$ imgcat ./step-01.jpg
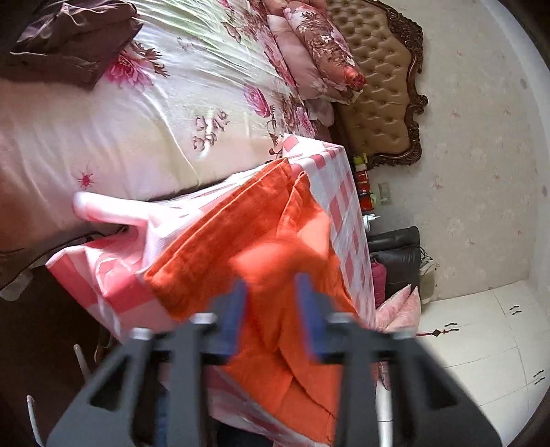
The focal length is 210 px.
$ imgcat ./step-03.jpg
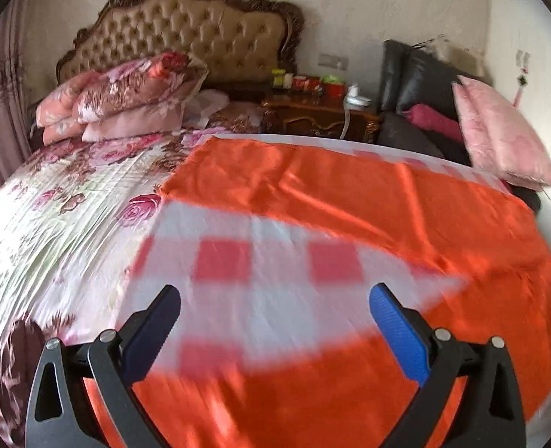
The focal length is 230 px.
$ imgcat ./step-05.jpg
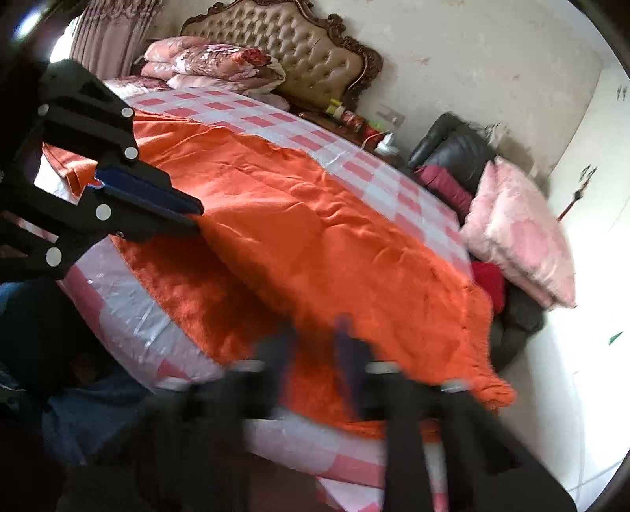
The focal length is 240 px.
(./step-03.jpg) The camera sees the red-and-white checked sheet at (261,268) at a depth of 22.1 cm.
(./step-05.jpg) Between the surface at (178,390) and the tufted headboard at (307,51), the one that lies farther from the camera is the tufted headboard at (307,51).
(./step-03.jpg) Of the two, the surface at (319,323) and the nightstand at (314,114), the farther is the nightstand at (314,114).
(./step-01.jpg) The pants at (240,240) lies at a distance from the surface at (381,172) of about 163.7 cm.
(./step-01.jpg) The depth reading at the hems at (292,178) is 21.4 cm.
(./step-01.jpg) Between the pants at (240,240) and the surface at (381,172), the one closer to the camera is the pants at (240,240).
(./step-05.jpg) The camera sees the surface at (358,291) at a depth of 17.1 cm.
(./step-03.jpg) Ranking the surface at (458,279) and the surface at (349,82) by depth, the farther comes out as the surface at (349,82).
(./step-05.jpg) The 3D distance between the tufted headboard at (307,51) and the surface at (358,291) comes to 176.3 cm.
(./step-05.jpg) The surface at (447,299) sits 21.5 cm from the camera.
